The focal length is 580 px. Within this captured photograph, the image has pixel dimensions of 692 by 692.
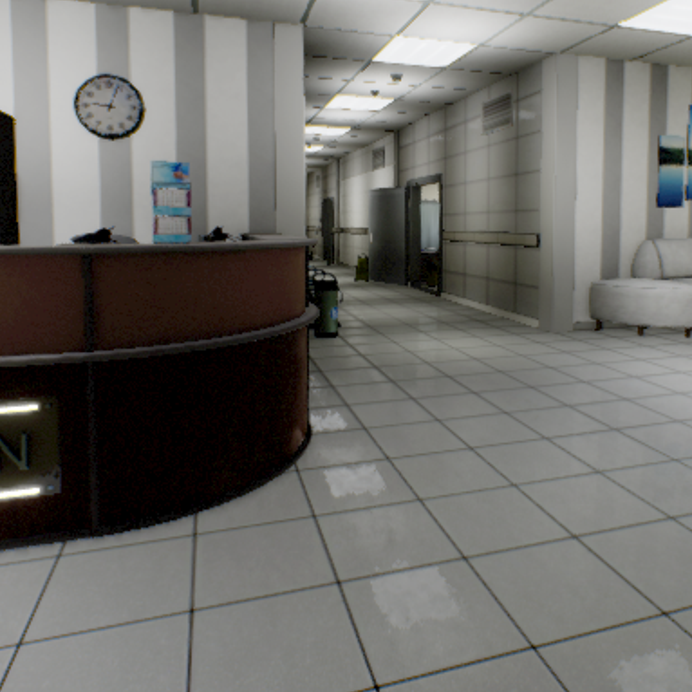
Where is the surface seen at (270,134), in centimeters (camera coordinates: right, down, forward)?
(-75, -215, 564)

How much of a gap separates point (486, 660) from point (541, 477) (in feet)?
4.36

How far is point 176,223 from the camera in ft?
18.5

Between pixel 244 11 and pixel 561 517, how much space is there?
5.01 m

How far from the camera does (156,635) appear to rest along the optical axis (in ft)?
6.73

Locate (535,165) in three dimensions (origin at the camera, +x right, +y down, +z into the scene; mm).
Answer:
(2387, -2277, 6808)

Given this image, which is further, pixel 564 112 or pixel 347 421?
pixel 564 112

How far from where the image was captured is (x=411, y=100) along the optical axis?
345 inches

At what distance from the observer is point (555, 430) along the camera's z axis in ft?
12.0

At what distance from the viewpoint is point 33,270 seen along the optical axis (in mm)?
2368

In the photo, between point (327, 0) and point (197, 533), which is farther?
point (327, 0)

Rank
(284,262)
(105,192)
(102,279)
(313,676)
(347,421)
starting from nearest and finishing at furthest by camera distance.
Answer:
(313,676), (102,279), (284,262), (347,421), (105,192)

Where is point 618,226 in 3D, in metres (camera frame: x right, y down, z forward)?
(3.39, -1.49, 6.76)

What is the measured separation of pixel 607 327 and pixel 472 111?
3.89 metres

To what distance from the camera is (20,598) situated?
2.27 m

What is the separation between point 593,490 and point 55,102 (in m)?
5.34

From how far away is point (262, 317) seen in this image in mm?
2912

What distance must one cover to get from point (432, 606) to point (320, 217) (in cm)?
1956

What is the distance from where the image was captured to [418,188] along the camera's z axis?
445 inches

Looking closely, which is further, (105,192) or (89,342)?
(105,192)

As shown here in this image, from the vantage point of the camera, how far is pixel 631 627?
1.95 meters

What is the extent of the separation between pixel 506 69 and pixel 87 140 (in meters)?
4.96

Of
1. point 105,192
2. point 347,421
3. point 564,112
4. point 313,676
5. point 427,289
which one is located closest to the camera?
point 313,676
